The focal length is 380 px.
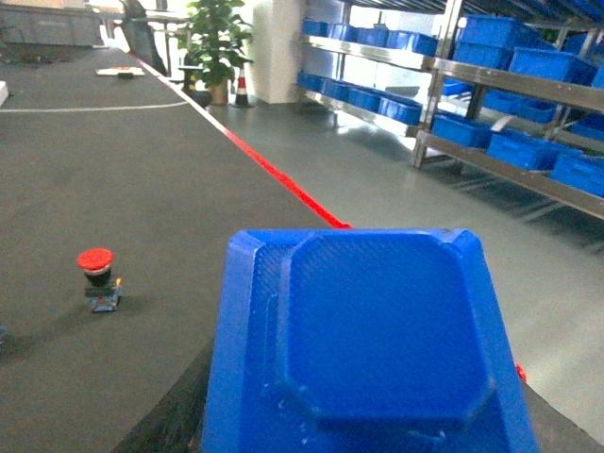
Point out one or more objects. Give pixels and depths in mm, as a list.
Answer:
- red mushroom push-button (98, 276): 459 mm

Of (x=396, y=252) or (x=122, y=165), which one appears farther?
(x=122, y=165)

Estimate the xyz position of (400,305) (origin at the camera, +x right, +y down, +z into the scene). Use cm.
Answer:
(1.5, 1.2, 6.3)

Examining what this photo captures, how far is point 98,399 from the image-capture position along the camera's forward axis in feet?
1.264

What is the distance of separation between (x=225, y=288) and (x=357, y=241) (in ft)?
0.084

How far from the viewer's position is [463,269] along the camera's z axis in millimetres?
65

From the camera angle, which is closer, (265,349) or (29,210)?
(265,349)

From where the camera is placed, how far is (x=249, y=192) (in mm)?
855

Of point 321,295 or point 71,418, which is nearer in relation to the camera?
point 321,295

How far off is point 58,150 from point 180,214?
1.578 feet

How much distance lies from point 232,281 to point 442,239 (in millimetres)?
38

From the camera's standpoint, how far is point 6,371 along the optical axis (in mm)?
403

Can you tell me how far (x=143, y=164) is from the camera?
0.928m

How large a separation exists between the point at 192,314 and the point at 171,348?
6.0cm

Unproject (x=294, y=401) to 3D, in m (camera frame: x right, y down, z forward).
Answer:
(-0.003, 0.026, 0.061)

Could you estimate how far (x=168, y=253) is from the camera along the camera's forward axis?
618 millimetres

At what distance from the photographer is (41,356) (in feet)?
1.383

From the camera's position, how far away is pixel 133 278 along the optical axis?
55.0 cm
